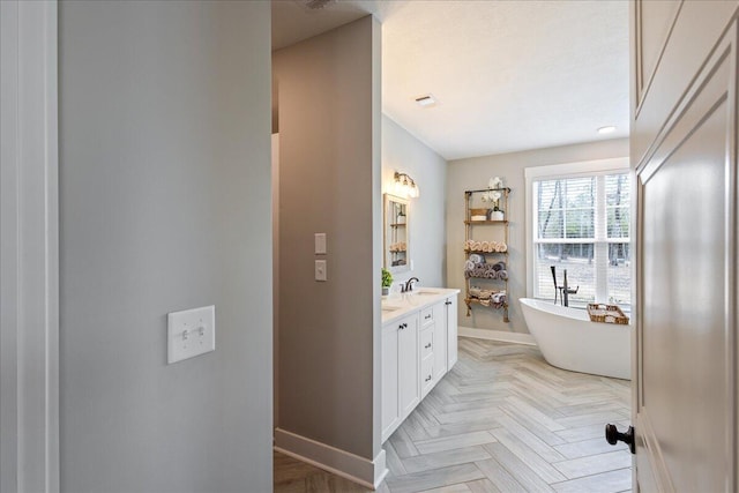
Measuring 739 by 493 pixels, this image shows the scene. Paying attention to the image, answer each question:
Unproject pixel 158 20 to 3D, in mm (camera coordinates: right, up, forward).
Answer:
(-496, 533, 794)

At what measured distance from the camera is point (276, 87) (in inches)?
94.0

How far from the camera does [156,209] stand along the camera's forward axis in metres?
0.79

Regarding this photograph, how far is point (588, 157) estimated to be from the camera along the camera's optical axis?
4.29 metres

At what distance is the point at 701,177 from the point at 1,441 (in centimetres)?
99

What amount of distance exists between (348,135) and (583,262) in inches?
152

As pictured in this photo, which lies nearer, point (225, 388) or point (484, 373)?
point (225, 388)

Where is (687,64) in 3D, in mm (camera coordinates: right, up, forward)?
(341, 195, 362)

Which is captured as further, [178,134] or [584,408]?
[584,408]

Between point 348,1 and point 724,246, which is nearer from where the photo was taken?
point 724,246

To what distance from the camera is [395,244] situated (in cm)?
354

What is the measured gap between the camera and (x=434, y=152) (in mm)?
4715

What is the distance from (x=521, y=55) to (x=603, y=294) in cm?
328

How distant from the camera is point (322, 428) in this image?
82.0 inches

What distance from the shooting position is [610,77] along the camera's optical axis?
266 centimetres

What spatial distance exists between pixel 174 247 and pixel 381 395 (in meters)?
1.64

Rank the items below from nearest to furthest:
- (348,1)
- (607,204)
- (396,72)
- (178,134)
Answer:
(178,134)
(348,1)
(396,72)
(607,204)

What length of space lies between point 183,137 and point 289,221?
1.37 metres

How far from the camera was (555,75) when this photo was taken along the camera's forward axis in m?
2.62

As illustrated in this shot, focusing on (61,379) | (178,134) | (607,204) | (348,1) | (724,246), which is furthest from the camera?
(607,204)

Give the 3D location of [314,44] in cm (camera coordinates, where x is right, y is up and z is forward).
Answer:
(-34, 126, 211)

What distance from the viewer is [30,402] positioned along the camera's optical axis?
1.84 ft

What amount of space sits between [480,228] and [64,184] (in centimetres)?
482
